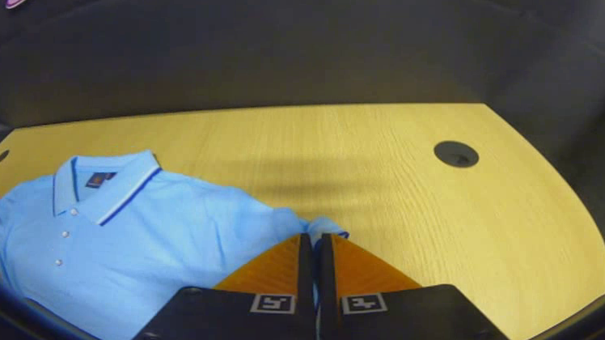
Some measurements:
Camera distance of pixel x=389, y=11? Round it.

That's 21 centimetres.

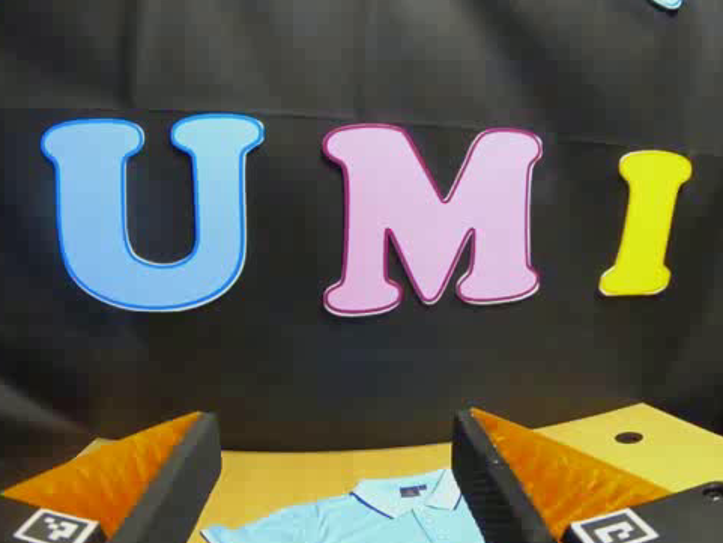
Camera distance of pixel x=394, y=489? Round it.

That's 67 centimetres.

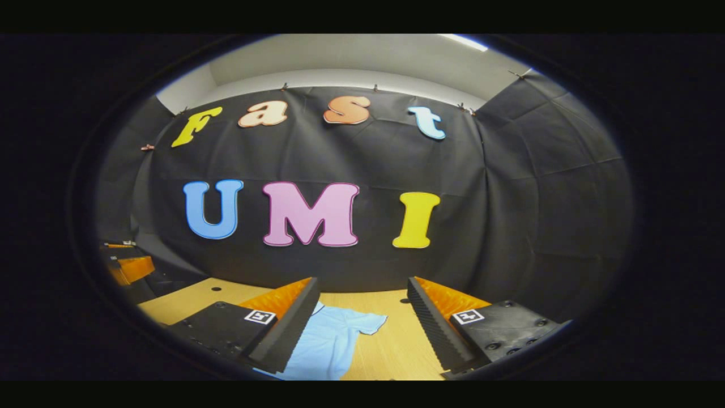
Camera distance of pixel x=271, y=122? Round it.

That's 53 centimetres.

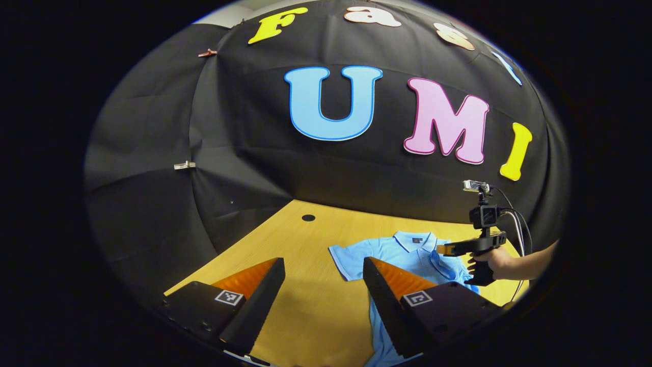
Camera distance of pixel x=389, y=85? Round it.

That's 41 centimetres.

